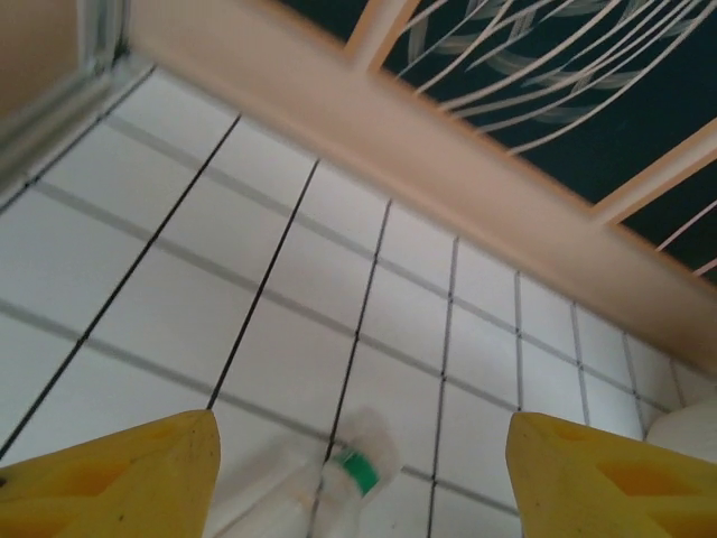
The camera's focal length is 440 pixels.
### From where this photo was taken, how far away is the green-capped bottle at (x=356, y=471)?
It's 30.2 cm away.

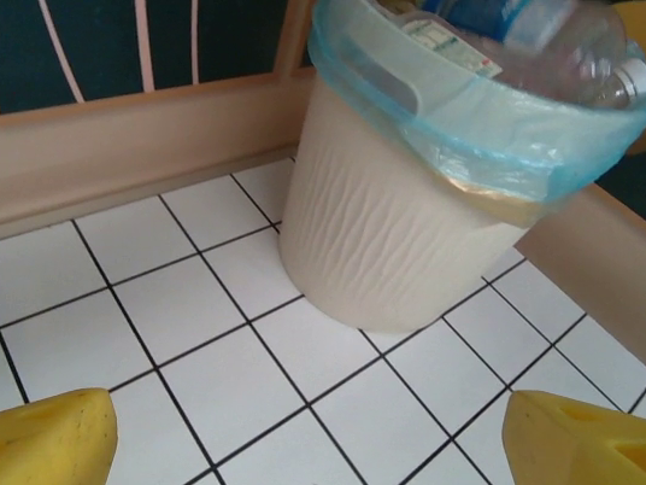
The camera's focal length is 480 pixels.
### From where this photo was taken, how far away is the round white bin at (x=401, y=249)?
It's 39.7 cm away.

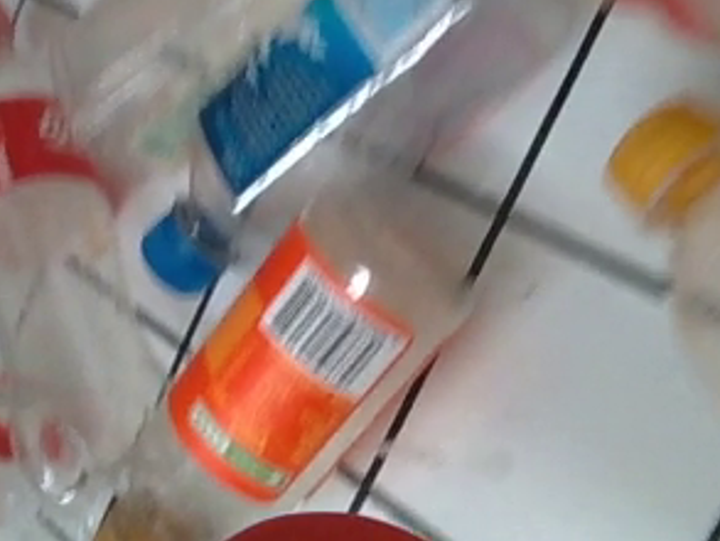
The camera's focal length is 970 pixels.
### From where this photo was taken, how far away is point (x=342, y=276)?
It's 26.5 cm away.

